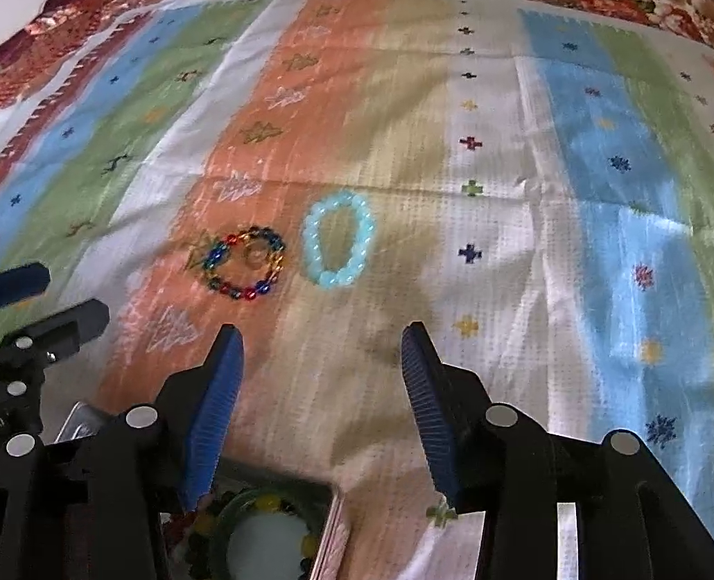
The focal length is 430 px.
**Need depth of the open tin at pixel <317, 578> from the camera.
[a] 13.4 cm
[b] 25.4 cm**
[a] 13.4 cm

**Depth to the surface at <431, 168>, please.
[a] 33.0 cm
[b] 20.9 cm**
[a] 33.0 cm

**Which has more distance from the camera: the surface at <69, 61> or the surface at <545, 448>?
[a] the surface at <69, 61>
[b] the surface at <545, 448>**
[a] the surface at <69, 61>

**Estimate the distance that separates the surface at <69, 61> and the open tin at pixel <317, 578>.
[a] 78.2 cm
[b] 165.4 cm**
[a] 78.2 cm

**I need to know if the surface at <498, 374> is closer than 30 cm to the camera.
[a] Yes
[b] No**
[a] Yes

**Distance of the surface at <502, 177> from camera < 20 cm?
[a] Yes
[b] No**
[b] No

